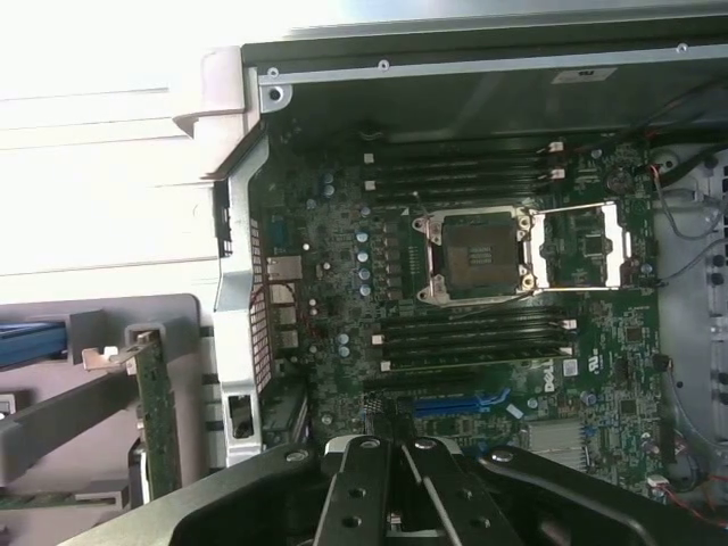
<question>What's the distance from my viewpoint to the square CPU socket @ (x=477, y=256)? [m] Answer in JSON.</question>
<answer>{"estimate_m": 0.350}</answer>
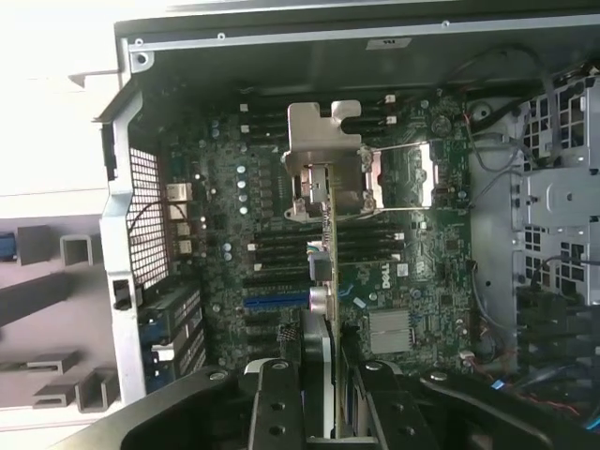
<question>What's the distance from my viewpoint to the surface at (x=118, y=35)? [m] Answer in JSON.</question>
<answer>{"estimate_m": 0.219}</answer>
